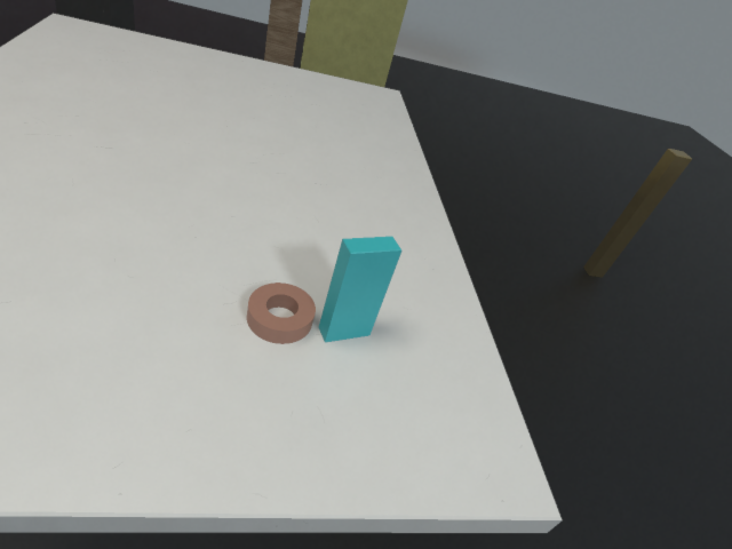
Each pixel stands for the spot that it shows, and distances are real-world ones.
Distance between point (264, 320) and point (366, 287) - 10 cm
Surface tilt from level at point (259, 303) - 0°
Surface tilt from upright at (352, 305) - 0°
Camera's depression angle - 39°
